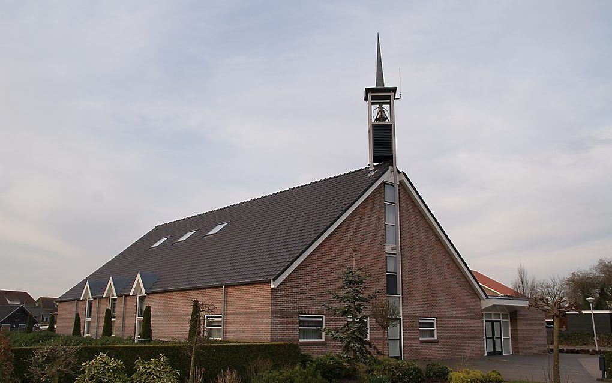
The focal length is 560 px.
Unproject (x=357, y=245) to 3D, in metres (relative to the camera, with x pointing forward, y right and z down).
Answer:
(22.45, 2.09, 2.19)

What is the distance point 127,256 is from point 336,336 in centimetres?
2398

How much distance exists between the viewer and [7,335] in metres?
22.6

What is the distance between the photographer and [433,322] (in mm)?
24859

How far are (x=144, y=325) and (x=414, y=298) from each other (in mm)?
11708

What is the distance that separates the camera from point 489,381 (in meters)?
16.8

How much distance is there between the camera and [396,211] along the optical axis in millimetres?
24391

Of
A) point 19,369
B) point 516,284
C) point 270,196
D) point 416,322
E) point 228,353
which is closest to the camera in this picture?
point 19,369

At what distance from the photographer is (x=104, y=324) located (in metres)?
27.9

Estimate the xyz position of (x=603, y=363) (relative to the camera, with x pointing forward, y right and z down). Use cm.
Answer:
(1925, 1030, 595)

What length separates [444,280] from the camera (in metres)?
26.0

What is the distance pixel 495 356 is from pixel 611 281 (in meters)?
38.4

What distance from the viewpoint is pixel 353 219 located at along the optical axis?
74.0ft

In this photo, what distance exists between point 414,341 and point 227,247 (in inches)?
363

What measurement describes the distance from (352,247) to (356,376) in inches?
252

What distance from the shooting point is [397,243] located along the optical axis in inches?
947

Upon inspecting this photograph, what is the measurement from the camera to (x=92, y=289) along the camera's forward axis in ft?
109

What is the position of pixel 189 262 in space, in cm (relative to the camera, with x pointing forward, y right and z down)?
(2711, -568, 346)

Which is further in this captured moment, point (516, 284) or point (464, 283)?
point (516, 284)

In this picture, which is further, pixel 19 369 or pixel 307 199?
pixel 307 199

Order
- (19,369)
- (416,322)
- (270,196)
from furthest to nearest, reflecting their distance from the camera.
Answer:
(270,196) > (416,322) > (19,369)

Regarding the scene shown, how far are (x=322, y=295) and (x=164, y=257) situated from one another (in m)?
13.4
